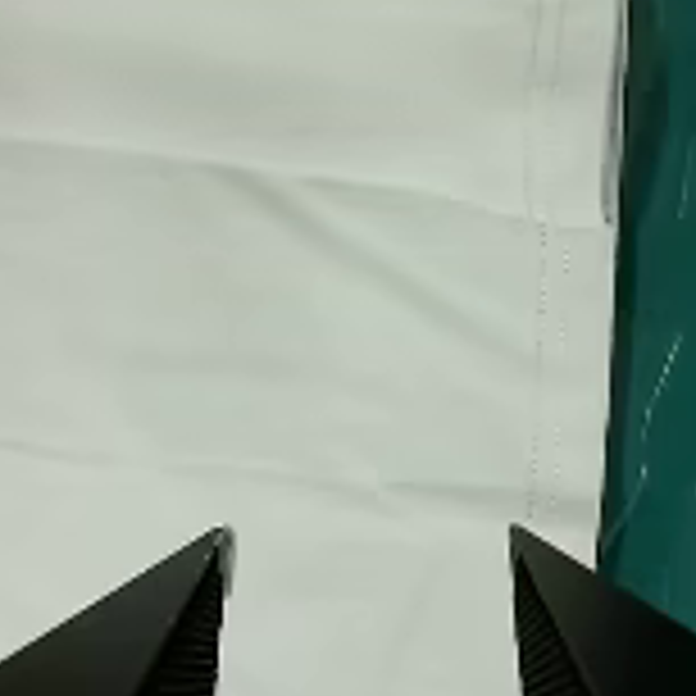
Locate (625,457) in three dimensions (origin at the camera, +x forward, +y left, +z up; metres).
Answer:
(0.344, -0.091, -0.036)

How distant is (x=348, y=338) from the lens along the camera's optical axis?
36.0 cm

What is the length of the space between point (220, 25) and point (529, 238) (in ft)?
0.402

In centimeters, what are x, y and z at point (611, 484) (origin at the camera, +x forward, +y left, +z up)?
(34.8, -8.8, -4.5)

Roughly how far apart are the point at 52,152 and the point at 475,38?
0.153m

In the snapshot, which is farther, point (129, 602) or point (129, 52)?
point (129, 52)

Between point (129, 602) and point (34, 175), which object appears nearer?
point (129, 602)

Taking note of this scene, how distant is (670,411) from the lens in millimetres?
337

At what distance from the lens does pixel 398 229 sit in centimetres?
34.7

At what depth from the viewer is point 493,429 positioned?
0.354 metres

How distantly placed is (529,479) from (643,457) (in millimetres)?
38

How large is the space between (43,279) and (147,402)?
0.195 feet

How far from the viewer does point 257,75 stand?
347 millimetres

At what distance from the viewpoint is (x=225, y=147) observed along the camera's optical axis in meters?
0.355

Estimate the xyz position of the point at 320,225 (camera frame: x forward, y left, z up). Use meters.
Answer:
(0.353, 0.009, 0.041)

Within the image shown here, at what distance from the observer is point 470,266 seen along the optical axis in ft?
1.126

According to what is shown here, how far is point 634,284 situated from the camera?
0.331 meters

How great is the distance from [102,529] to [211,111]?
0.167 m

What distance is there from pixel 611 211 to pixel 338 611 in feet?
0.571

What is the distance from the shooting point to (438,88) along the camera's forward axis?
1.093 ft
